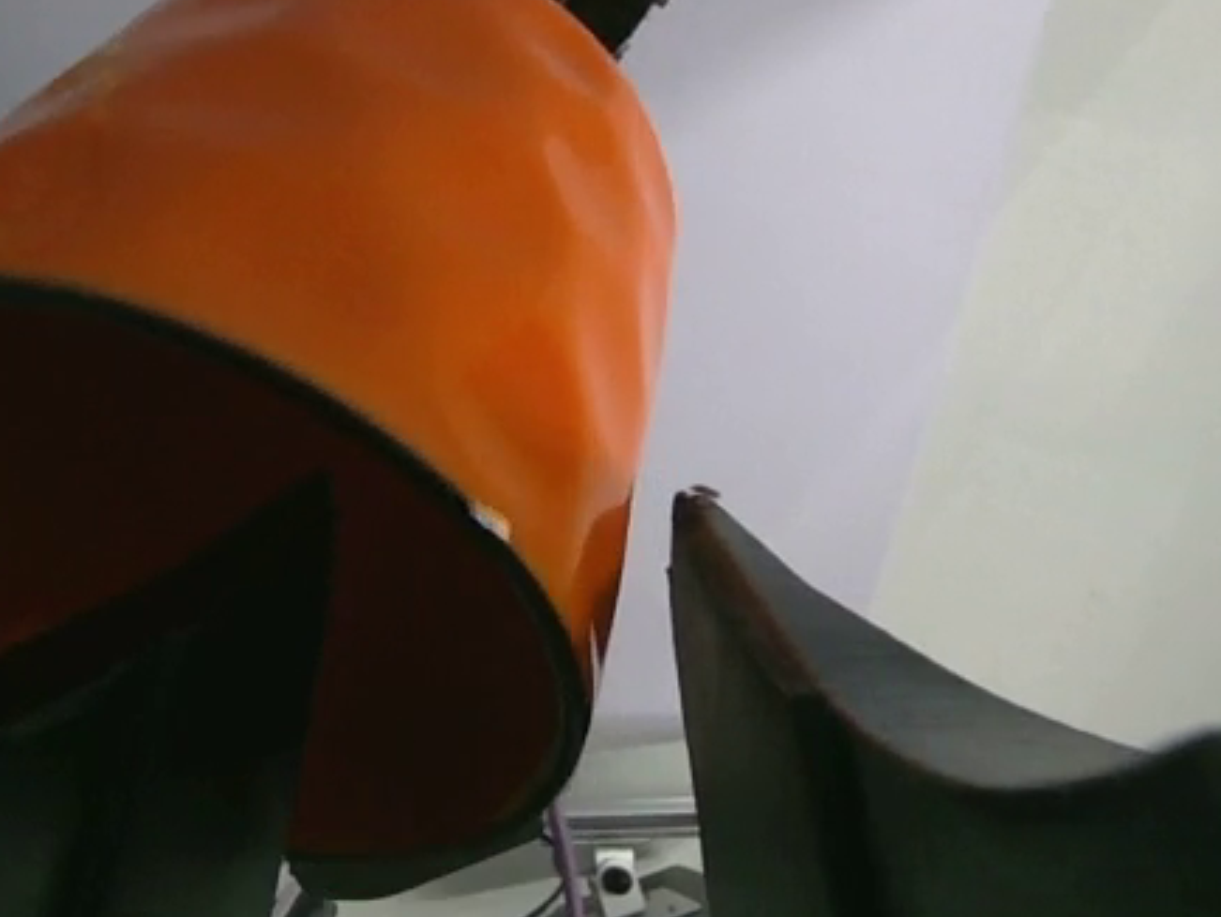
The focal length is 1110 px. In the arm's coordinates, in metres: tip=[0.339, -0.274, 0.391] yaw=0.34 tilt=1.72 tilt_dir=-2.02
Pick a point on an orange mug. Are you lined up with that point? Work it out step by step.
Orange mug: at (333, 223)
Where the gripper would land if it went straight down: (369, 513)
Gap right in the image ~ 0.049 m, after correcting for the viewing angle (in raw pixels, the point is left of the landing spot)
Gap up in the image ~ -0.036 m, after correcting for the viewing angle (in raw pixels, the point is above the landing spot)
Image right, in the arm's axes = (cos(yaw), sin(yaw)) = (cos(0.34), sin(0.34)) = (0.943, 0.333)
Image up, in the arm's axes = (-sin(yaw), cos(yaw)) = (-0.333, 0.943)
Move = gap right * image right + gap up * image up = 0.049 * (0.943, 0.333) + (-0.036) * (-0.333, 0.943) = (0.058, -0.018) m
New position = tip + move = (0.339, -0.274) + (0.058, -0.018) = (0.397, -0.292) m
Length of the move = sqrt(0.058**2 + (-0.018)**2) = 0.061 m
Lined up (within 0.02 m)? 0.061 >= 0.02, so no
